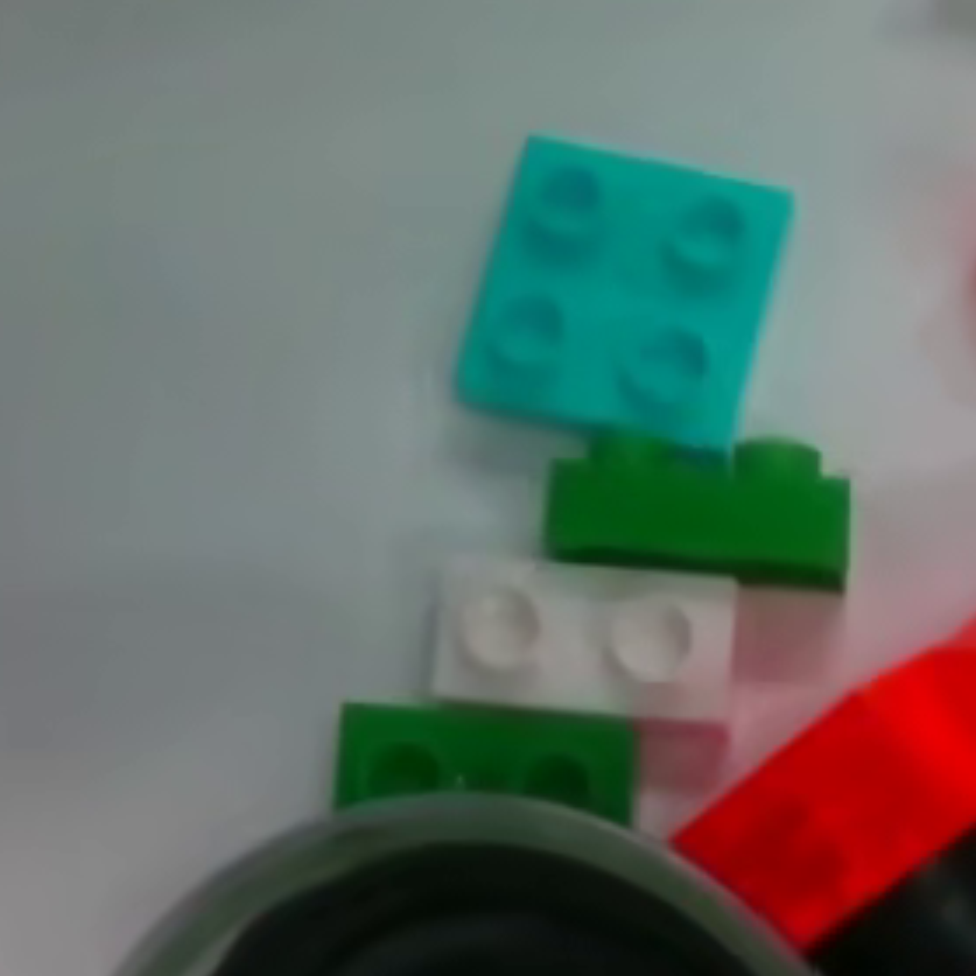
Teleop here, how wide is the teal block seen at (627, 278) so I can set the jaws? Measure in inches. Leave out the unit.

1.2

The length of the white block seen at (568, 638) is what? Measure in inches. Leave out the unit.

1.2

Grasp planning: width of the white block seen at (568, 638)? Measure in inches. Leave out the unit.

0.6

What's the camera depth reading for the teal block seen at (627, 278)? Measure in inches. Leave out the unit.

9.1

